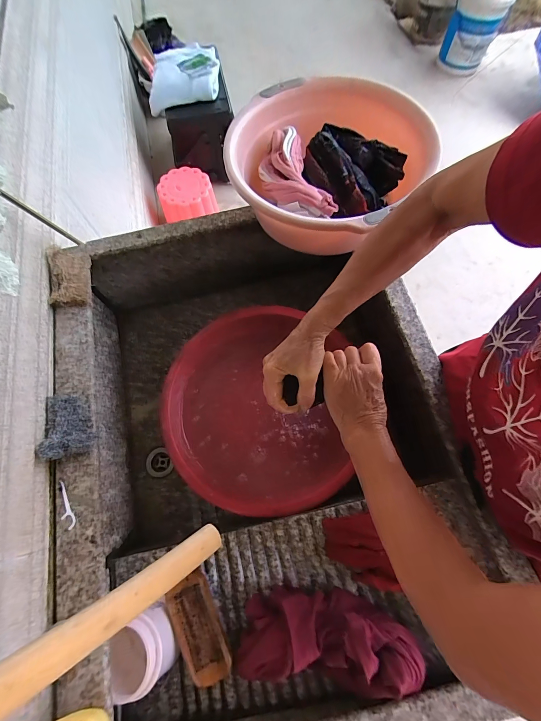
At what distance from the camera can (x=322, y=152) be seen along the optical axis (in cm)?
51.4

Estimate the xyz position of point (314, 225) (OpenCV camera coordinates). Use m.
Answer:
(0.061, -0.184, 0.433)

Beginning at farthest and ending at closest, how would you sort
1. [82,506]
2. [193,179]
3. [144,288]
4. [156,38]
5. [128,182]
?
[156,38]
[193,179]
[128,182]
[144,288]
[82,506]

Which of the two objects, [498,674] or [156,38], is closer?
[498,674]

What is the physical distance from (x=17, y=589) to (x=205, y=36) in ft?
9.438

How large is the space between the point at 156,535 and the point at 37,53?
40.98 inches

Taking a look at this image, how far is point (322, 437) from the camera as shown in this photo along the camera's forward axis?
57.0 centimetres

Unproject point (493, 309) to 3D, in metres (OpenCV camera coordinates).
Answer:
(1.013, -0.227, 1.414)

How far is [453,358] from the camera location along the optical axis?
1.483 ft

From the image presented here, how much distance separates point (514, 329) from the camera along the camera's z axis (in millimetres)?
271

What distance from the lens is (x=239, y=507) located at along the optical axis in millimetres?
493

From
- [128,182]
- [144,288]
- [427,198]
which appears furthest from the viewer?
[128,182]

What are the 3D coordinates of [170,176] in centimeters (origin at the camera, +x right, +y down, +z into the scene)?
(-42.2, -77.3, 135.4)

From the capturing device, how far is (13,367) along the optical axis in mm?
415

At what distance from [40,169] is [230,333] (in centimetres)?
47.1

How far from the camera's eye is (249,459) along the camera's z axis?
21.90 inches

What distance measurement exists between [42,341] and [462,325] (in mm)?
1507

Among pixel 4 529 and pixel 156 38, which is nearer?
pixel 4 529

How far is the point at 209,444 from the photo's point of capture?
1.864ft

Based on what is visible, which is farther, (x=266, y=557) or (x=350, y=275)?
(x=266, y=557)

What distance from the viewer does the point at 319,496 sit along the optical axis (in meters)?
0.489

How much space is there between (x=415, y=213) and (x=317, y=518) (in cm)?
41.8

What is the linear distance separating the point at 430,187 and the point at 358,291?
121mm
